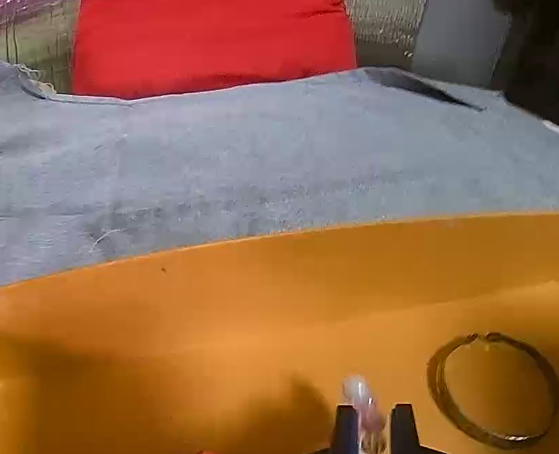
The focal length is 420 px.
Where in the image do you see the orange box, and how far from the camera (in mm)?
(246,278), 168 mm

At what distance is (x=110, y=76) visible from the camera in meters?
0.494

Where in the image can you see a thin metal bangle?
(497, 391)

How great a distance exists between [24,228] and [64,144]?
0.100 meters

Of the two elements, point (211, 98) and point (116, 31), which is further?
point (116, 31)

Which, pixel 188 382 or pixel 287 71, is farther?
pixel 287 71

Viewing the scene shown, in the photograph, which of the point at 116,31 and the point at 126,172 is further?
the point at 116,31

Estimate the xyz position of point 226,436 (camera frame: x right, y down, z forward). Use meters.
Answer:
(-0.024, 0.083, 0.156)

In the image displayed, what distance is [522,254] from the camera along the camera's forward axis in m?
0.193

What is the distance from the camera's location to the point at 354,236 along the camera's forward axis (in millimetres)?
165

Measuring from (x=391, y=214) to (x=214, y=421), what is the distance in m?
0.172

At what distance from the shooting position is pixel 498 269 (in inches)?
7.74

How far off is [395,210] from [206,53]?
36.8 centimetres

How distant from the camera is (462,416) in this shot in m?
0.150

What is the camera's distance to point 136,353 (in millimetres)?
183

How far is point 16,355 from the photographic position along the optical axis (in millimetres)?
168

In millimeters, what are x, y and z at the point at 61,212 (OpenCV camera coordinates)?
(-164, -17, 287)

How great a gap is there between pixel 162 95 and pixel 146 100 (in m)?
0.060

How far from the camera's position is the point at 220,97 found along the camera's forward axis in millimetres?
436
